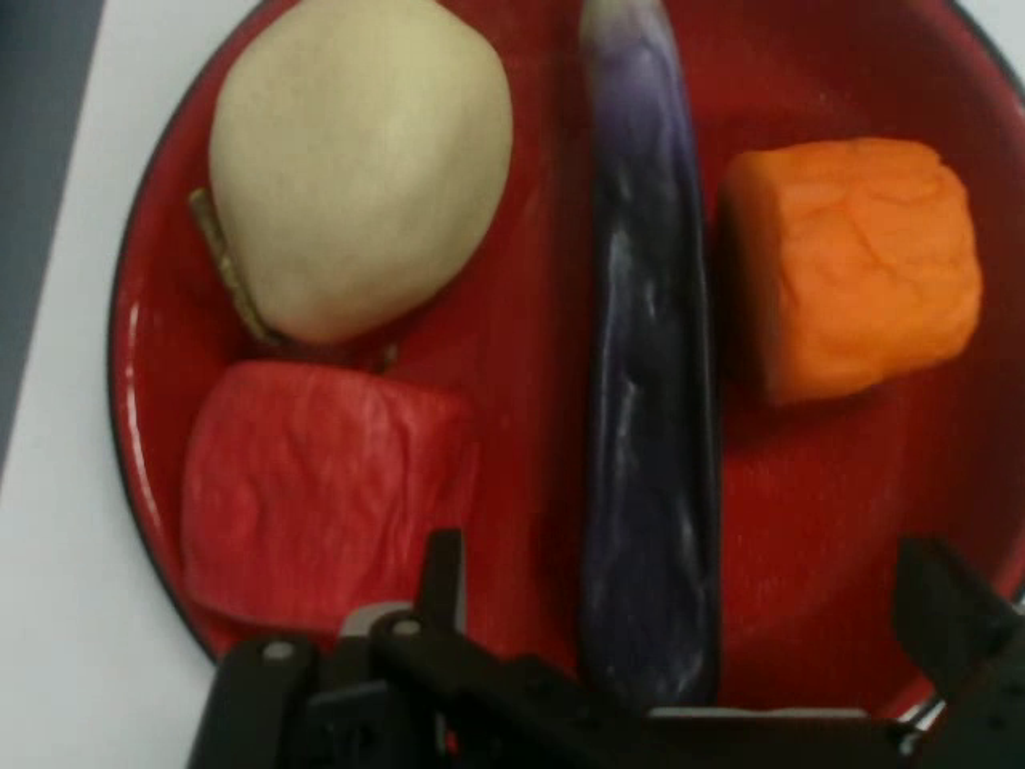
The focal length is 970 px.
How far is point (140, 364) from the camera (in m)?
0.262
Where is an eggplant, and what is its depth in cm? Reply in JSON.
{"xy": [649, 616], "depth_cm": 22.5}
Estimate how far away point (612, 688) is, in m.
0.226
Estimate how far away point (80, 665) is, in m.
0.289
